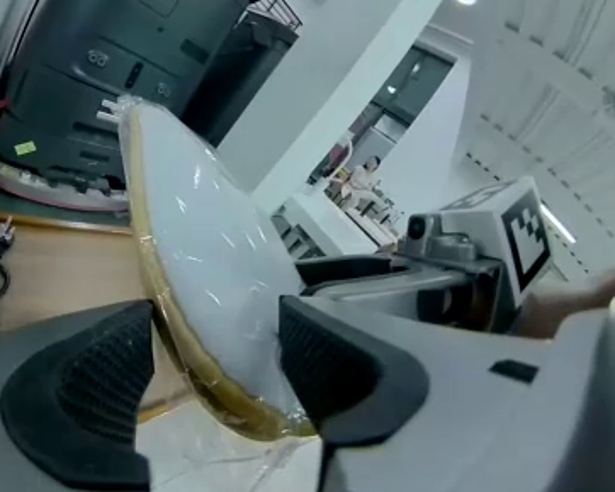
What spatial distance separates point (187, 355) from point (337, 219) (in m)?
1.223

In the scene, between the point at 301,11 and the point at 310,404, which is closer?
the point at 310,404

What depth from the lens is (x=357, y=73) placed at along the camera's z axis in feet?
2.109

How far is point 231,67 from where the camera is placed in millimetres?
905

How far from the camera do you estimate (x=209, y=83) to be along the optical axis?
3.098ft

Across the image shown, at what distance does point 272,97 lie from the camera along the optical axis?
712mm

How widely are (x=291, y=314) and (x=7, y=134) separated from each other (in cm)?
87.3

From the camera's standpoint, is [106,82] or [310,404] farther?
[106,82]

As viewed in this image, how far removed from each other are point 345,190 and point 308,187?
2.481 metres

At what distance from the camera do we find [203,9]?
48.2cm

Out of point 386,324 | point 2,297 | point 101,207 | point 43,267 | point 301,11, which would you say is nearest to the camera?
point 386,324

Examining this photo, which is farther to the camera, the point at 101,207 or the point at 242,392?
the point at 101,207

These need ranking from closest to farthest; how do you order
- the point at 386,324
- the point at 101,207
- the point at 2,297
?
the point at 386,324
the point at 2,297
the point at 101,207

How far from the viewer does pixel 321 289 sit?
0.451 ft

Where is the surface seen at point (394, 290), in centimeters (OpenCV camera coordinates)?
(4.2, 2.2, 13.1)

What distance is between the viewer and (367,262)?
0.206 metres

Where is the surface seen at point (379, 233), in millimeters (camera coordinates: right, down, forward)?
(681, -106, 2531)

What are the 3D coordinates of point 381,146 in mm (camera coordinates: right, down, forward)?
(1835, -2235, 5937)

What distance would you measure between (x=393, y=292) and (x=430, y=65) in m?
7.374

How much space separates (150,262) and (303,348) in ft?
0.215

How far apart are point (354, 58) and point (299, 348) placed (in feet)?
2.477

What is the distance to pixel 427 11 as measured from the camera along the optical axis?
0.639 m

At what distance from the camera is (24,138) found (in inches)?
14.59
